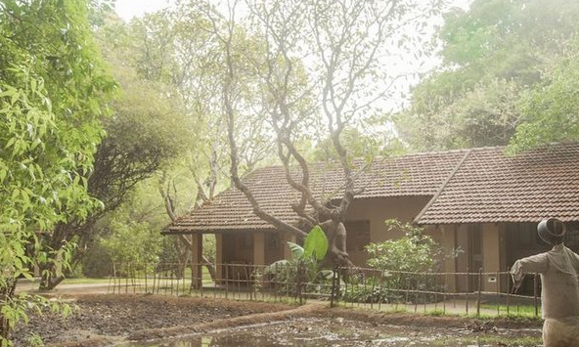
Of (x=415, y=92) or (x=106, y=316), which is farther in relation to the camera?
(x=415, y=92)

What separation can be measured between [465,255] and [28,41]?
1418 centimetres

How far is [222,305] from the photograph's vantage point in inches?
720

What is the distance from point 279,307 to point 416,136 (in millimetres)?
18085

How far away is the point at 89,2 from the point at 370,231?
13750 mm

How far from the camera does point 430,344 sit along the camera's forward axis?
12.2m

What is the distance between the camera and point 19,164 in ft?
21.1

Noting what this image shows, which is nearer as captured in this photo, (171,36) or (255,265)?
(255,265)

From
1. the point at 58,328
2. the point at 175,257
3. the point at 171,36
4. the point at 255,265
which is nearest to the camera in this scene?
the point at 58,328

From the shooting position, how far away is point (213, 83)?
28.6m

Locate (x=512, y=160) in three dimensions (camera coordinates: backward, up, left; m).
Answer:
(-20.81, 0.40, -7.00)

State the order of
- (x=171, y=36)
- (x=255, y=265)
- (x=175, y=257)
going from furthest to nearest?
1. (x=175, y=257)
2. (x=171, y=36)
3. (x=255, y=265)

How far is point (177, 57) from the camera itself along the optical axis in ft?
94.5

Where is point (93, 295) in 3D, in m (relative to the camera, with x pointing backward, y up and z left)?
(-20.62, -3.82, 6.13)

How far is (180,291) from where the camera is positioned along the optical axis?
71.5ft

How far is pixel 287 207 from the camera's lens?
2272cm

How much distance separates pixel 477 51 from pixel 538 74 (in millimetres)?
4845

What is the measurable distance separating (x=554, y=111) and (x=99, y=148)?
1437 cm

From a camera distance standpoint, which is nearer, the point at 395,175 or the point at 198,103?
the point at 395,175

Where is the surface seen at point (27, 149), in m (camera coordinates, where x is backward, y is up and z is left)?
(-6.85, 0.25, 2.71)

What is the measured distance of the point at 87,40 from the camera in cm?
953

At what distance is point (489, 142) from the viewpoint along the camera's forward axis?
27.8 meters

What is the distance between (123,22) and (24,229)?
2567 cm
